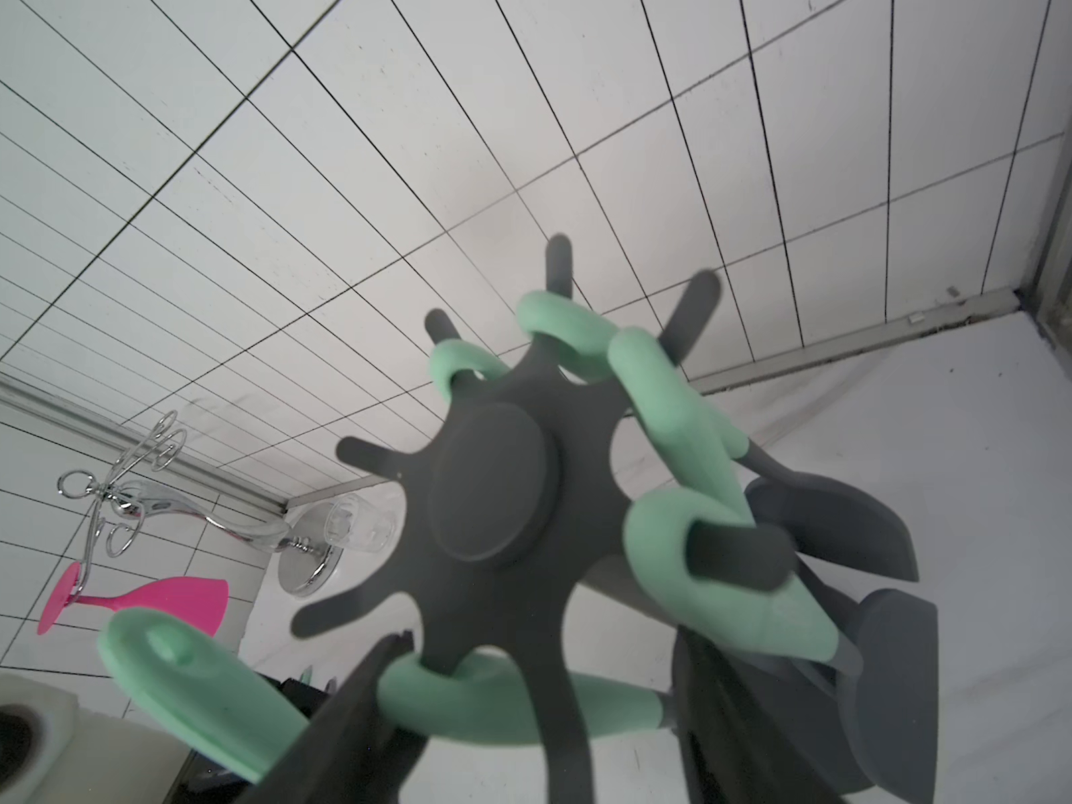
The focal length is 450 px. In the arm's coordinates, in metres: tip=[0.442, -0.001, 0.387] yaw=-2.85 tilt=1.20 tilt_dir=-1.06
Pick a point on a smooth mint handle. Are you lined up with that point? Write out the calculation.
Smooth mint handle: at (212, 701)
Spot straight below the gripper: (775, 757)
Offset right in the image ≈ -0.077 m
Offset up in the image ≈ -0.006 m (as if seen from straight overhead; perspective puts the point's pixel above the landing spot)
Image right, in the arm's axes = (cos(yaw), sin(yaw)) = (cos(-2.85), sin(-2.85)) = (-0.958, -0.287)
Image up, in the arm's axes = (-sin(yaw), cos(yaw)) = (0.287, -0.958)
Move = offset right × image right + offset up × image up = -0.077 × (-0.958, -0.287) + (-0.006) × (0.287, -0.958) = (0.072, 0.028) m
New position = tip + move = (0.442, -0.001) + (0.072, 0.028) = (0.514, 0.027) m
Length of the move = √(0.072² + 0.028²) = 0.077 m
Lined up (within 0.02 m)? 0.077 ≥ 0.02, so no
